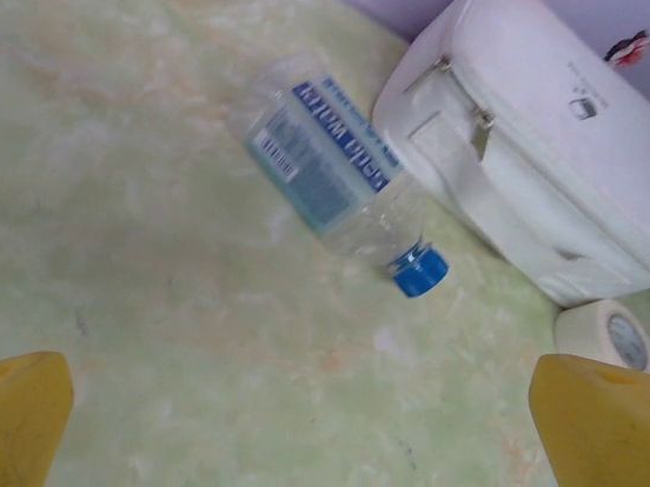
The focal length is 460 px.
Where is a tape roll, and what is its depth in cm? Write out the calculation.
Position in the image: (607, 334)
Opposite edges: (556, 319), (649, 340)
Span in pixels = √((649 - 556)² + (340 - 319)²) = 95 px
Actual span ≈ 7.0 cm
Distance = focal length × actual span / span in pixels = 460 × 7.0 / 95 = 33.9 cm
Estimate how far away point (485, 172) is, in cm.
31.7
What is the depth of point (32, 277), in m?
0.205
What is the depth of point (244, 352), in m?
0.237
